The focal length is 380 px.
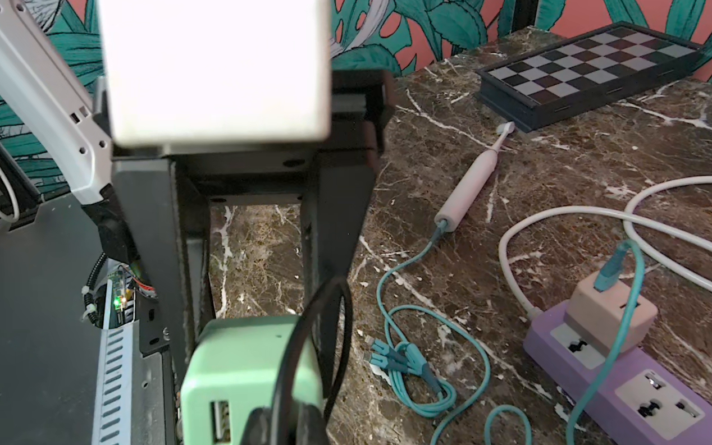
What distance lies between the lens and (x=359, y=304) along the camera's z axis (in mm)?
402

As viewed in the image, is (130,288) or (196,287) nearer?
(196,287)

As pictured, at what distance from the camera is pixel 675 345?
14.27 inches

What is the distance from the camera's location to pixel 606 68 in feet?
1.93

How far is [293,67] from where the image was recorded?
0.155 ft

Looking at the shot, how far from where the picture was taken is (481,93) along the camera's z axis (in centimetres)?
64.1

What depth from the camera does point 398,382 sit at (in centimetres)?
33.8

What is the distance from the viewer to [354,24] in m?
0.69

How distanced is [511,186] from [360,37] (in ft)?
1.26

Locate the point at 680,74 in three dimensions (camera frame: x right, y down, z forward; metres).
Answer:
(0.431, -0.192, 0.612)

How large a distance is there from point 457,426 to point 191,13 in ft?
1.12

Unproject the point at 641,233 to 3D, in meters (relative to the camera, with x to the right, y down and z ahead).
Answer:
(0.274, 0.009, 0.441)

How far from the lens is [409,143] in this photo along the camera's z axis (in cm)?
58.3

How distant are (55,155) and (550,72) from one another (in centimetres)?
63.7

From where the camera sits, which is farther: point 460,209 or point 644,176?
point 644,176

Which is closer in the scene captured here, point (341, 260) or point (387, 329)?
point (341, 260)

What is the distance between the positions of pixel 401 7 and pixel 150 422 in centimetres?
71.6
